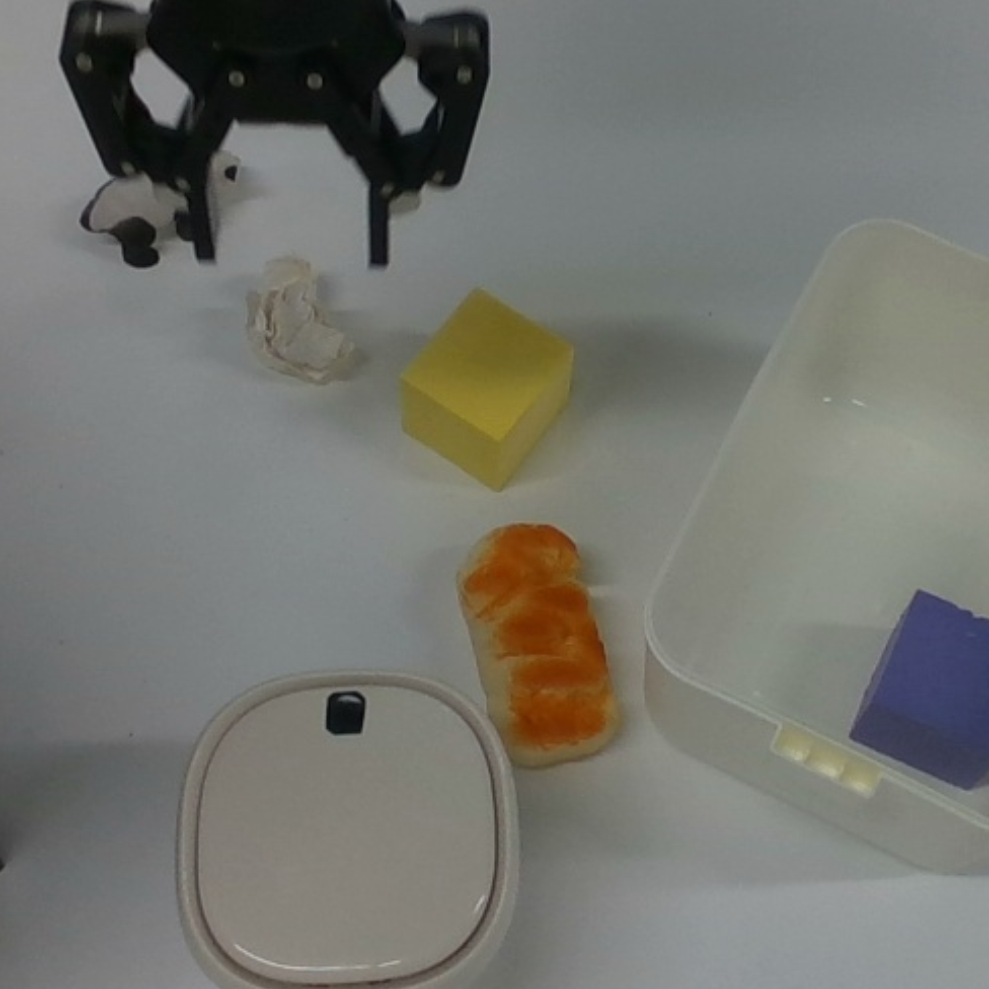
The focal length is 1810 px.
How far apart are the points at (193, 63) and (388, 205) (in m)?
0.093
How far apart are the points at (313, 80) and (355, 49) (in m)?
0.017
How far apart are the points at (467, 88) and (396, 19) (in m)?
0.032
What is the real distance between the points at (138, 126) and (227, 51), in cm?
6.0
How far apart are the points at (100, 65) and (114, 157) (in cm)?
4.2
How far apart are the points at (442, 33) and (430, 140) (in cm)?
4.0
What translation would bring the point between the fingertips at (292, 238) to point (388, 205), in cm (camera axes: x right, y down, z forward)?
3.8, -0.9, -2.4
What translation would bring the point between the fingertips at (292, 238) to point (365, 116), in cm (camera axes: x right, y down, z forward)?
3.3, -3.5, -5.5
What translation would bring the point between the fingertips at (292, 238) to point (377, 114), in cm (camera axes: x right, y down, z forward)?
3.7, -3.7, -5.3
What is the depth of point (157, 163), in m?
0.638
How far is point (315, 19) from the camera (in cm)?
55.2
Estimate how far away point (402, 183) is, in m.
0.640
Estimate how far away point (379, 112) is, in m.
0.627
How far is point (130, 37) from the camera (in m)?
0.595
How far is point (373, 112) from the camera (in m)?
0.624
